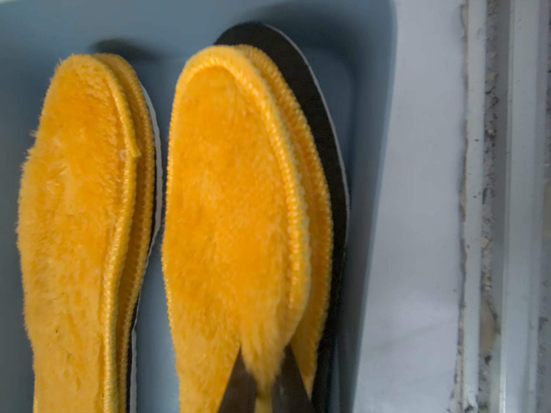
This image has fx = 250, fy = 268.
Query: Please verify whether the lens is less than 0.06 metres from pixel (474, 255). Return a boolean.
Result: false
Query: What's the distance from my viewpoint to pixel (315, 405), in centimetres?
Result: Around 9 centimetres.
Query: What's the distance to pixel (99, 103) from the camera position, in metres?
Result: That's 0.11 metres.
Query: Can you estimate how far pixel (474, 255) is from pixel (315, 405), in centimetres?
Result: Roughly 8 centimetres in a straight line.
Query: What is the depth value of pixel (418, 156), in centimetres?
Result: I'd estimate 11 centimetres.
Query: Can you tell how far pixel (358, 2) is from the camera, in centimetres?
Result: The camera is 9 centimetres from pixel (358, 2).
